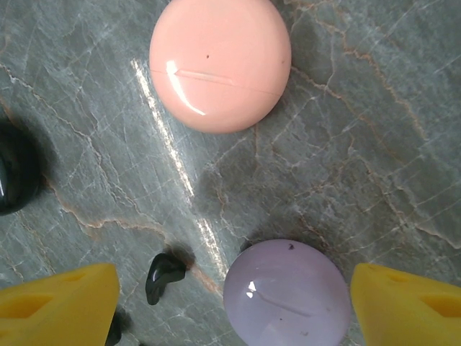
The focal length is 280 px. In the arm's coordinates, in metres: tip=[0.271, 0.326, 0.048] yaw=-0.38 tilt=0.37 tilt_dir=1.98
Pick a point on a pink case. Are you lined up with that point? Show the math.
Pink case: at (220, 63)
Where the gripper would land: (249, 246)
Error right in the image ≈ -0.008 m
Error up in the image ≈ 0.069 m
Image right, in the arm's axes = (cos(yaw), sin(yaw)) = (cos(-0.38), sin(-0.38)) = (0.929, -0.371)
Image up, in the arm's axes = (-sin(yaw), cos(yaw)) = (0.371, 0.929)
Move = error right × image right + error up × image up = -0.008 × (0.929, -0.371) + 0.069 × (0.371, 0.929) = (0.018, 0.067) m
Target = tip + move = (0.271, 0.326) + (0.018, 0.067) = (0.289, 0.393) m
Length of the move = √(0.018² + 0.067²) = 0.069 m
Lined up (within 0.02 m)? 0.069 ≥ 0.02, so no
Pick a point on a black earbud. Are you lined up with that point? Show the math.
Black earbud: at (164, 276)
Where the gripper would land: (249, 246)
Error right in the image ≈ -0.039 m
Error up in the image ≈ -0.019 m
Image right, in the arm's axes = (cos(yaw), sin(yaw)) = (cos(-0.38), sin(-0.38)) = (0.929, -0.371)
Image up, in the arm's axes = (-sin(yaw), cos(yaw)) = (0.371, 0.929)
Move = error right × image right + error up × image up = -0.039 × (0.929, -0.371) + (-0.019) × (0.371, 0.929) = (-0.043, -0.003) m
Target = tip + move = (0.271, 0.326) + (-0.043, -0.003) = (0.228, 0.323) m
Length of the move = √((-0.043)² + (-0.003)²) = 0.043 m
Lined up (within 0.02 m)? 0.043 ≥ 0.02, so no
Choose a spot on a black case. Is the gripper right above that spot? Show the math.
Black case: at (14, 169)
Where the gripper would land: (249, 246)
Error right in the image ≈ -0.114 m
Error up in the image ≈ 0.027 m
Image right, in the arm's axes = (cos(yaw), sin(yaw)) = (cos(-0.38), sin(-0.38)) = (0.929, -0.371)
Image up, in the arm's axes = (-sin(yaw), cos(yaw)) = (0.371, 0.929)
Move = error right × image right + error up × image up = -0.114 × (0.929, -0.371) + 0.027 × (0.371, 0.929) = (-0.096, 0.067) m
Target = tip + move = (0.271, 0.326) + (-0.096, 0.067) = (0.175, 0.393) m
Length of the move = √((-0.096)² + 0.067²) = 0.117 m
Lined up (within 0.02 m)? 0.117 ≥ 0.02, so no
